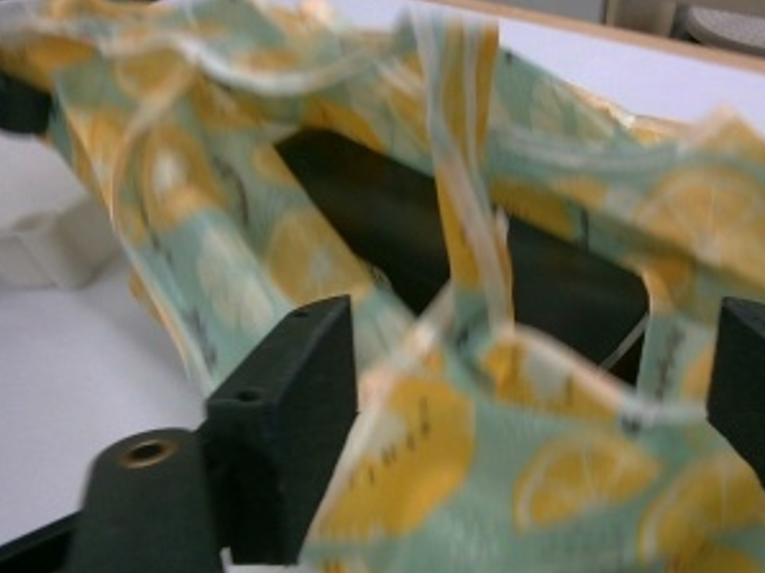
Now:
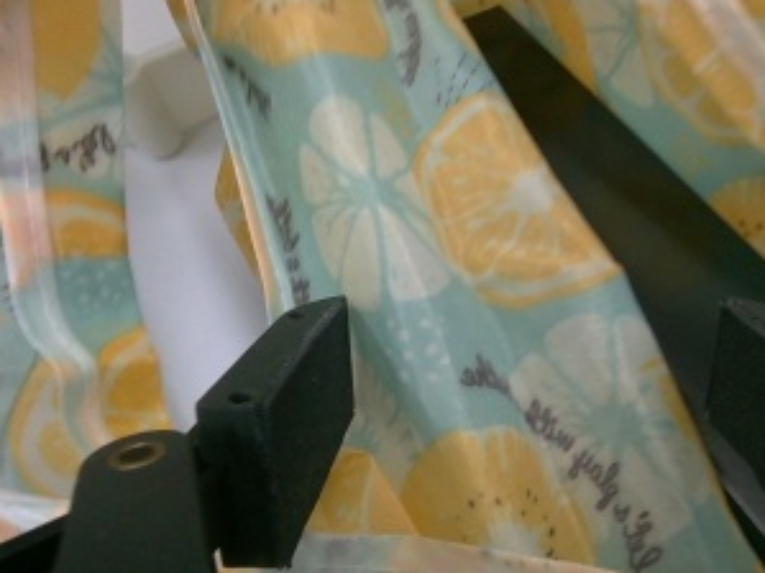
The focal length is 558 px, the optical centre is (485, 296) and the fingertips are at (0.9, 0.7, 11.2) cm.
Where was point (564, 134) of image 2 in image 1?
[376, 177]
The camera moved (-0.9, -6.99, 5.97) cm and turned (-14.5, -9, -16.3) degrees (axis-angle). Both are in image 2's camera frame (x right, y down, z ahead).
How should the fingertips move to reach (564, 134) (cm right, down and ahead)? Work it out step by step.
Same point in image 1: (376, 177)
Lens distortion: small
With the camera's turn undone = (376, 177) rotated by (14.5, 9, 16.3) degrees = (520, 6)
Parallax in y = 6 − 134 = -128 px
Pixels from centre = 6 − 296 = -290 px
Depth = (focal length × move down − pixels from centre × move ahead) ÷ parallax = (558 × (-6.99) − (-290) × 5.97) ÷ (-128) = (-3900.42 − (-1731.3)) ÷ (-128) = -2169.12 ÷ (-128) = 16.9 cm
Right of the camera = (x − centre x) × depth ÷ focal length = (564 − 485) × 16.9 ÷ 558 = 2.4 cm
Down from the camera = (y − centre y) × depth ÷ focal length = (134 − 296) × 16.9 ÷ 558 = -4.9 cm
From the fingertips = (right, down, depth) − fingertips = (2.4, -4.9, 16.9) − (0.9, 0.7, 11.2) = (1.5, -5.6, 5.7) cm
If I closed now, would that point be between the fingertips? no
